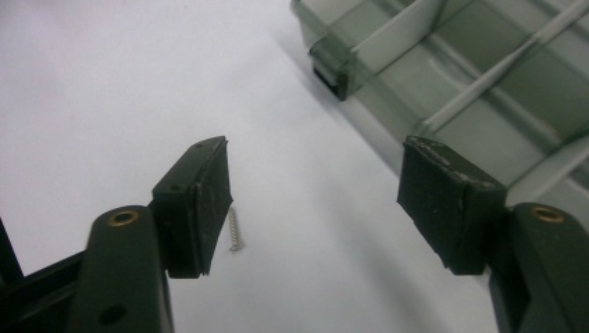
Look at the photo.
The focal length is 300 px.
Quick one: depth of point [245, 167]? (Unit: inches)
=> I'd say 7.2 in.
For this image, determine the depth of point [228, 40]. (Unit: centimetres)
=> Roughly 20.7 cm from the viewpoint.
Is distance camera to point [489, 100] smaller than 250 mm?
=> Yes.
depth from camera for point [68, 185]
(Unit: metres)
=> That's 0.197 m.
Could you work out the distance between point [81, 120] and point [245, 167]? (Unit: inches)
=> I'd say 4.9 in.
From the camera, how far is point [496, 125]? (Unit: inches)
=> Point [496, 125] sits about 6.5 in away.
